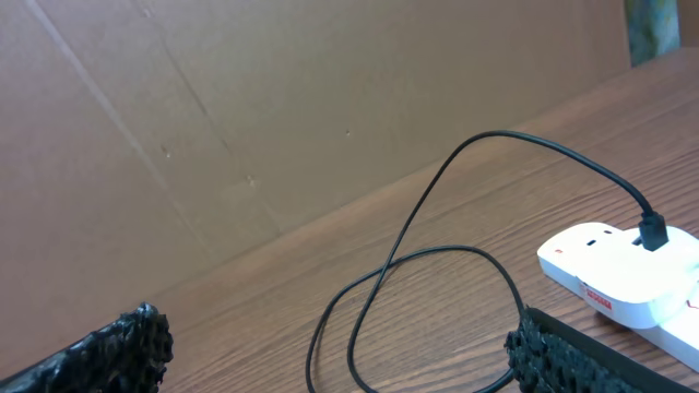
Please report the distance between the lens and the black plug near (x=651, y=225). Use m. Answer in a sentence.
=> The distance between the lens and the black plug near (x=651, y=225) is 0.223 meters.
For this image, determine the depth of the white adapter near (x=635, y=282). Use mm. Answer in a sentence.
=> The z-distance from the camera to the white adapter near (x=635, y=282) is 217 millimeters.
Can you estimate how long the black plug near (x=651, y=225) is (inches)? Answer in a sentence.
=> Measured end to end, the black plug near (x=651, y=225) is approximately 0.9 inches.
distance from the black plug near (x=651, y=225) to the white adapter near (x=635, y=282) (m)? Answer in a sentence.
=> In the real scene, the black plug near (x=651, y=225) and the white adapter near (x=635, y=282) are separated by 0.039 meters, point to point.
